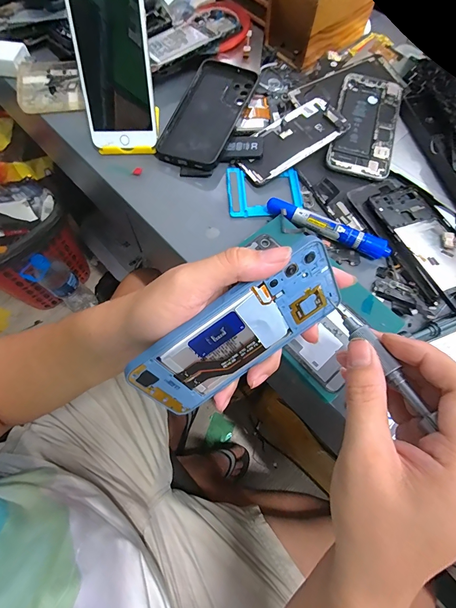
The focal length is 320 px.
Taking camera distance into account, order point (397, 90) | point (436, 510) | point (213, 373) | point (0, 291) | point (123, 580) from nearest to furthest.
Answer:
1. point (436, 510)
2. point (213, 373)
3. point (123, 580)
4. point (397, 90)
5. point (0, 291)

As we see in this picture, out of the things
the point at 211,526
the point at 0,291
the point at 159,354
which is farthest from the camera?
the point at 0,291

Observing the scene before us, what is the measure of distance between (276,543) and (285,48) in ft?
2.394

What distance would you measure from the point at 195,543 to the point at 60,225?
771mm

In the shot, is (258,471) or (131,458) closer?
(131,458)

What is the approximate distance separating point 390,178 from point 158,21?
0.393 metres

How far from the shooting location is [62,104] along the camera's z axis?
0.409 m

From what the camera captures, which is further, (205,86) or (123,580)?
(205,86)

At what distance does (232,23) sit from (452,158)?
1.110 ft

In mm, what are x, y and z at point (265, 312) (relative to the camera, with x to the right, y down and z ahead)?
(26, 6, 223)

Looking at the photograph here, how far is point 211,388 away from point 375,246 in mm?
219

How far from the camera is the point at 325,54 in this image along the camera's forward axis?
45.4 cm

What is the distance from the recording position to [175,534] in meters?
0.437

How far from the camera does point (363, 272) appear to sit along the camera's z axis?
1.091ft

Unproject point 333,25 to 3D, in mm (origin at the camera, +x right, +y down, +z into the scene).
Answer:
(142, -375, 427)

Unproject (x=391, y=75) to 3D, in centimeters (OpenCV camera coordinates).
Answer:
(21.7, -30.3, 42.0)

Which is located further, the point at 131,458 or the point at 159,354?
the point at 131,458

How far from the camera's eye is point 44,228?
0.788 meters

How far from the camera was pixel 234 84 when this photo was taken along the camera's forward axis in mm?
414

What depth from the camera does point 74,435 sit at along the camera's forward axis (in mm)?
453

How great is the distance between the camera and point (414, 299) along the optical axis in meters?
0.318

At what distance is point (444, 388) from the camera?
0.174 metres

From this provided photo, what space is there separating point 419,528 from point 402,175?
360 mm
